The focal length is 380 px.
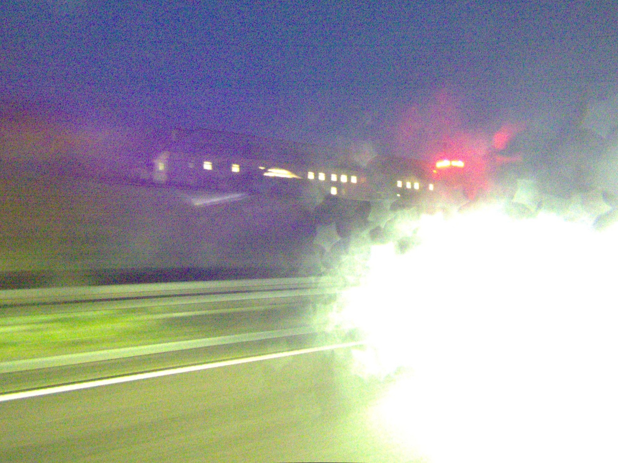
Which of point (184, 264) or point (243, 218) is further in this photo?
point (243, 218)

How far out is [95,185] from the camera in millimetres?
5742

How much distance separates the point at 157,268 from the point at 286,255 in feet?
7.44

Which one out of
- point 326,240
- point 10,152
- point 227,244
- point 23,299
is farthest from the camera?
point 326,240

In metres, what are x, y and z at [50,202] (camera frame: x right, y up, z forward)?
(-3.64, 0.39, 5.51)

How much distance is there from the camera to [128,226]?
5.99 meters

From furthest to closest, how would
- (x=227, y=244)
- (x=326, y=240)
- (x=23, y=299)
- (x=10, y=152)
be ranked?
1. (x=326, y=240)
2. (x=227, y=244)
3. (x=10, y=152)
4. (x=23, y=299)

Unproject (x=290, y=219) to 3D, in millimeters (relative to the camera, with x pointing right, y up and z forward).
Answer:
(-355, 213, 7307)

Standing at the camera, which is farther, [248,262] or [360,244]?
[360,244]

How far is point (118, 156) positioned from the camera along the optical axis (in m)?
5.99

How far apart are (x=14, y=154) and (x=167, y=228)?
7.15 ft

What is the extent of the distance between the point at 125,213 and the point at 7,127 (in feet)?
5.94

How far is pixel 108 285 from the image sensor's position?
5.22 meters

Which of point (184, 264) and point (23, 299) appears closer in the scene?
point (23, 299)

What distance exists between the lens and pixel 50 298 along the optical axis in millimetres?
4763

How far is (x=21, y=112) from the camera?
210 inches

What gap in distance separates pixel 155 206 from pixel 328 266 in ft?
11.1

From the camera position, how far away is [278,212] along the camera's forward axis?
7.15 meters

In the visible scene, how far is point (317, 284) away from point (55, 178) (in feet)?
13.7

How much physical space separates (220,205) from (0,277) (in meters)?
3.13

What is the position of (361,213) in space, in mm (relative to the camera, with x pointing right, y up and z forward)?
(1136, 379, 8137)

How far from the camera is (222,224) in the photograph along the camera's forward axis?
666 centimetres

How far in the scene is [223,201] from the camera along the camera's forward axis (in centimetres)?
665
